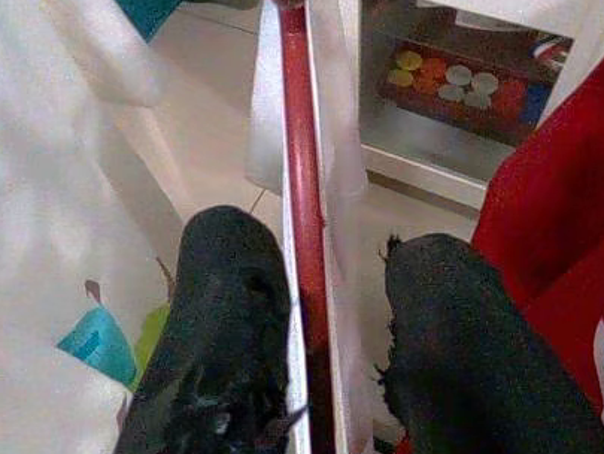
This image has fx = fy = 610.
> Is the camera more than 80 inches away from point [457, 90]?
no
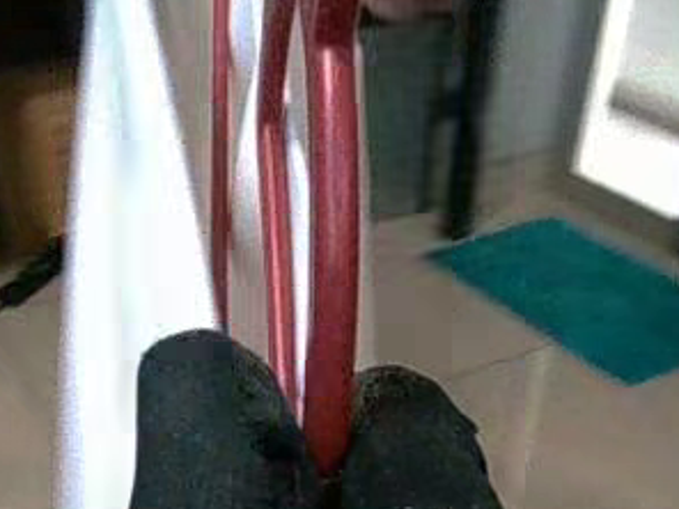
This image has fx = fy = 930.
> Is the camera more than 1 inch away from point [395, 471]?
yes
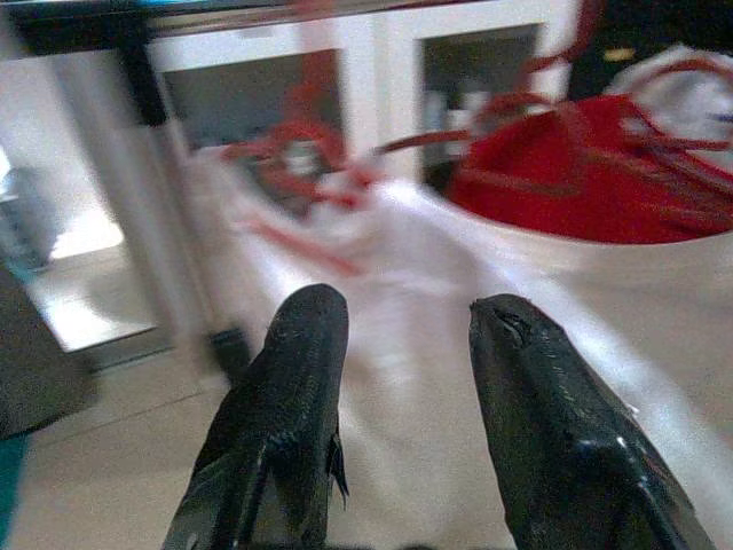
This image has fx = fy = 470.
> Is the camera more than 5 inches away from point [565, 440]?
no
